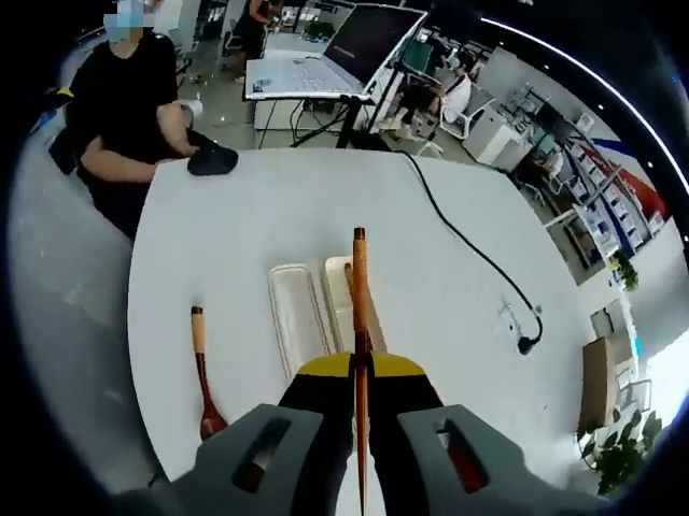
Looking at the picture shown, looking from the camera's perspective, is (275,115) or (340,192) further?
(275,115)

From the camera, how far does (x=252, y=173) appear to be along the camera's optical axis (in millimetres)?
367

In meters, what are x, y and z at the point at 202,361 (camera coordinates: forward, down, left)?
(0.188, 0.118, 0.164)

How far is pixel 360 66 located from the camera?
392 mm

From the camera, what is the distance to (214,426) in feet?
0.491

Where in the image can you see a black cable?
(486, 257)

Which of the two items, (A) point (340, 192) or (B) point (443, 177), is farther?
(B) point (443, 177)

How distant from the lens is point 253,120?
1.797 metres

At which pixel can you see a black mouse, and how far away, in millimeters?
[212,161], 322 millimeters

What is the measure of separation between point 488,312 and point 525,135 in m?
3.980

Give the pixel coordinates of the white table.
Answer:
(431, 215)

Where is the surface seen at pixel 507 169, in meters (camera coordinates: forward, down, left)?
(3.035, -1.436, -2.619)

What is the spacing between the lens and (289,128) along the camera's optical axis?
1.840 m

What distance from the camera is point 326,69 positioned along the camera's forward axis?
492 mm

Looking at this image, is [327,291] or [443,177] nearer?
[327,291]

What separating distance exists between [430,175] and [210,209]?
49.2 centimetres

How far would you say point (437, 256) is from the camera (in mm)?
376

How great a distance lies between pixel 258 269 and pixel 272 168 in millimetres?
215

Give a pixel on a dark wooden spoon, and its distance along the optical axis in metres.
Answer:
(201,376), 0.177 metres

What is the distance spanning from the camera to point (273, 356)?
0.732 feet

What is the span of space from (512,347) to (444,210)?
0.319 m
